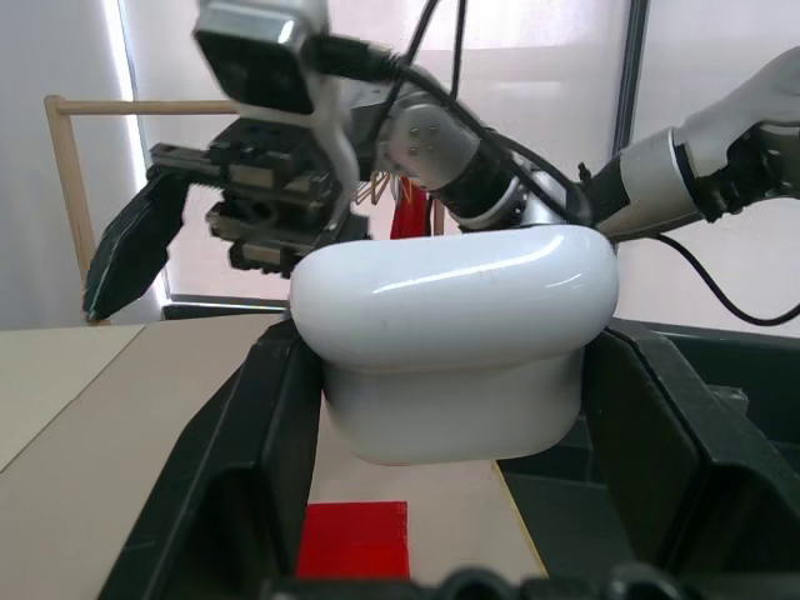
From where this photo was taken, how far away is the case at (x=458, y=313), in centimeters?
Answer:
Its depth is about 7.5 cm.
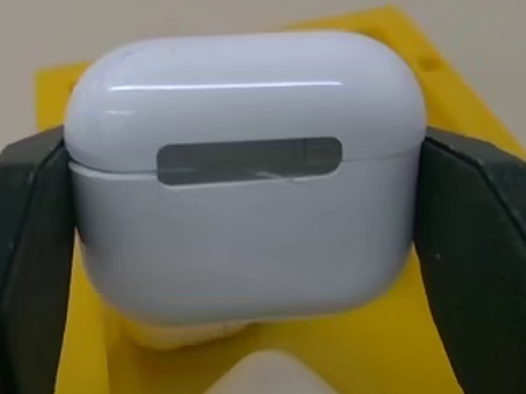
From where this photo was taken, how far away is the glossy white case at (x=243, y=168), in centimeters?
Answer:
Its depth is about 8.5 cm.
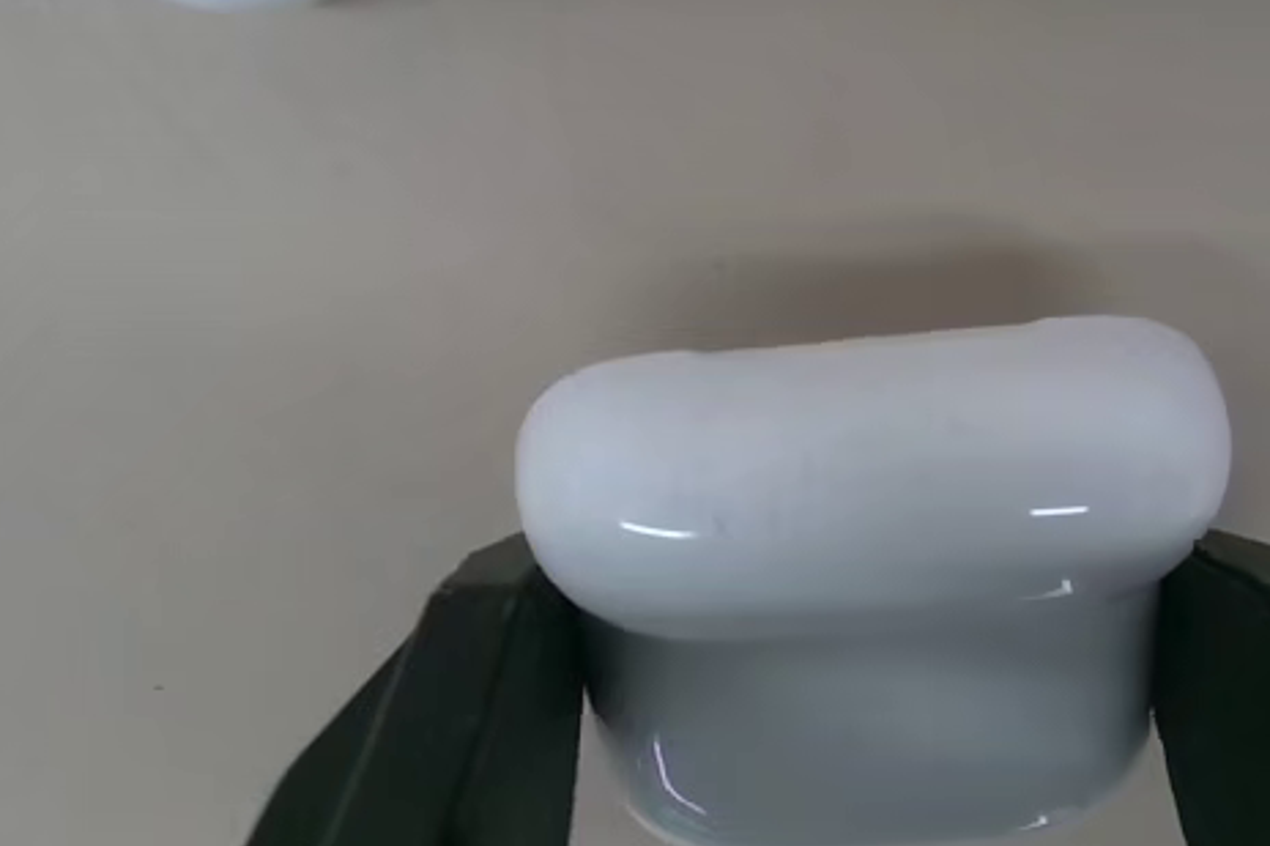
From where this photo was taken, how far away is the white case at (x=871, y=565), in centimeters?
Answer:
Its depth is about 7.6 cm.
